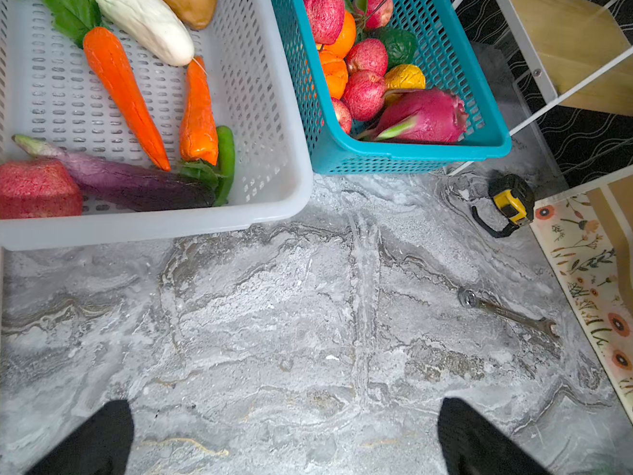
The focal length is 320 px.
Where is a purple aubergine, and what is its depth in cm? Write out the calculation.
Pixel: (137, 187)
Edge pixels: (105, 200), (115, 162)
Size in the image = √((115 − 105)² + (200 − 162)²) = 39 px
Real size ≈ 3.2 cm
Distance = focal length × real size ÷ size in the image = 320 × 3.2 ÷ 39 = 26.3 cm
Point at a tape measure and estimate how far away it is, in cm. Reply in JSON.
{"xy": [509, 189], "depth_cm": 48.9}
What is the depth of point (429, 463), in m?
0.331
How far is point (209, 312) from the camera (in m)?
0.302
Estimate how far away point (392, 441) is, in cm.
32.5
